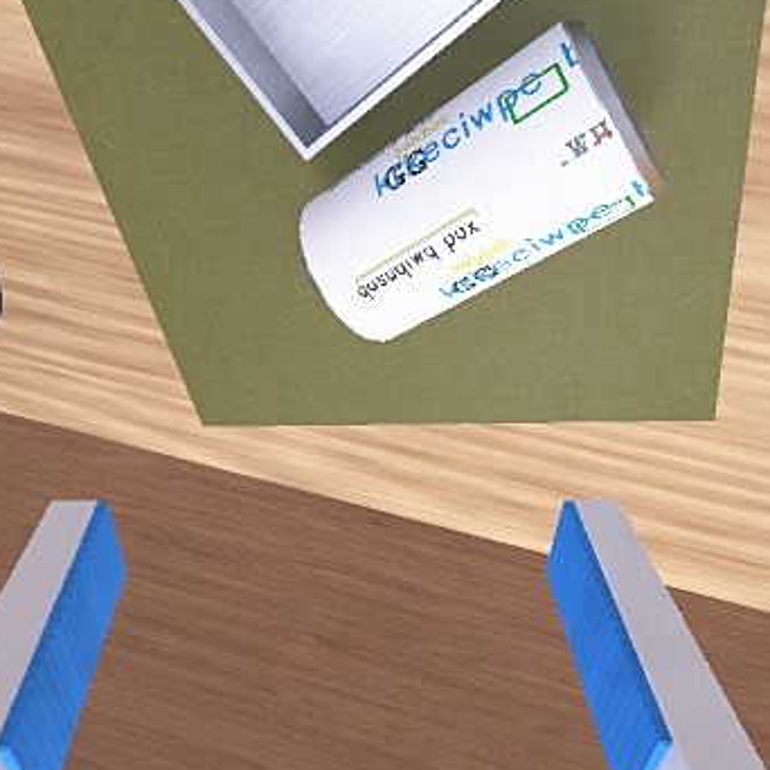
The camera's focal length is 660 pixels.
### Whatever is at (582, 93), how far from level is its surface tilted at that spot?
around 31°

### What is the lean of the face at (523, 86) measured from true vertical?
around 35°

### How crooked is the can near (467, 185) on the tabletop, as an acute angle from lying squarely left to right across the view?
around 36°

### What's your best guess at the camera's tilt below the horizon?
around 52°

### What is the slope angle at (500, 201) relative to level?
around 4°

